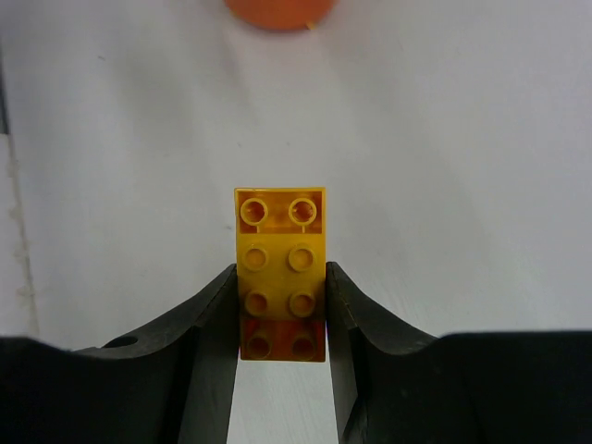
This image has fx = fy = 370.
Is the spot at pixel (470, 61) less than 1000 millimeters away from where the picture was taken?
Yep.
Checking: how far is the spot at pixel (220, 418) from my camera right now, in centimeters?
Roughly 9.9 centimeters.
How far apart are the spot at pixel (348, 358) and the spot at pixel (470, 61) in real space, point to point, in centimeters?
About 43.4 centimeters, straight-line.
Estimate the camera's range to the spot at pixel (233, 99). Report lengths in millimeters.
Somewhere near 384 millimeters.
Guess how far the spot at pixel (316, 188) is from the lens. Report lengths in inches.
About 5.1 inches.
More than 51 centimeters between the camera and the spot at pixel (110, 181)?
Nope.
